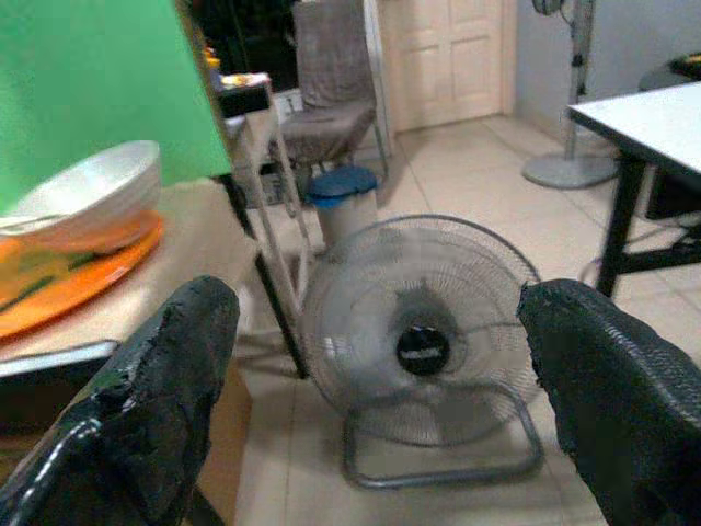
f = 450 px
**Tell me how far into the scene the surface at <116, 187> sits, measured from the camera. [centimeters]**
About 36.1 centimeters.

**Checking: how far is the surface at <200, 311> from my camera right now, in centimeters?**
About 7.8 centimeters.

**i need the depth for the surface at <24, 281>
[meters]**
About 0.400 meters.

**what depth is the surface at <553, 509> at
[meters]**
About 0.772 meters.

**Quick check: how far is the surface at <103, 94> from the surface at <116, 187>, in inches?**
About 8.3 inches.

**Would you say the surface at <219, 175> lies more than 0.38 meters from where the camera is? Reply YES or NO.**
YES.

